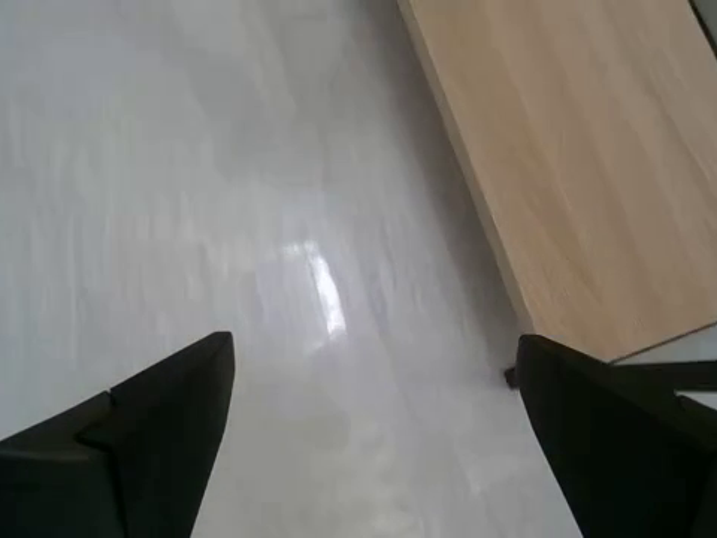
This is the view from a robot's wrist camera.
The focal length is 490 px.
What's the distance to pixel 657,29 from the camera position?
Roughly 31.9 cm
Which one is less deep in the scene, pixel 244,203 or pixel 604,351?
Pixel 604,351
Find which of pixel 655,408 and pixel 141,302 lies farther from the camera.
Pixel 141,302
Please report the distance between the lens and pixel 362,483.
Roughly 29.2 cm
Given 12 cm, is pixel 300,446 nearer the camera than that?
No
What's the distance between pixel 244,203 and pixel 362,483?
Roughly 18.7 cm
